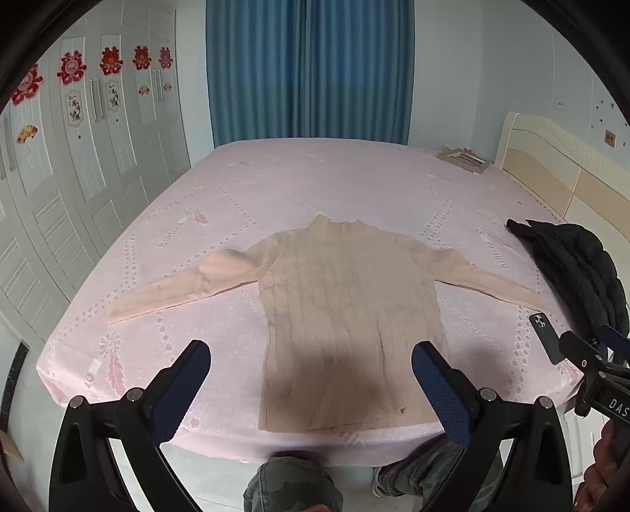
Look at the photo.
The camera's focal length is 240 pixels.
Prompt: Would you say point column 214, row 199 lies more than 110 centimetres from where the camera is?
Response: no

Prompt: Say which is more distant from the camera: point column 487, row 138 or point column 333, row 318.
Response: point column 487, row 138

Prompt: What is the depth value of point column 333, row 450 in cm?
Response: 26.5

Prompt: Compute the norm of the vector from point column 333, row 318 to point column 408, row 159. (in cm)
Response: 118.3

Prompt: What is the distance between point column 209, row 442 and point column 180, row 439, measured point to point in cm?
Response: 5.0

Prompt: Camera distance of point column 408, row 159 in cm?
Response: 118.8

Prompt: Let me know the depth of point column 209, row 442. (in cm)
Response: 26.6

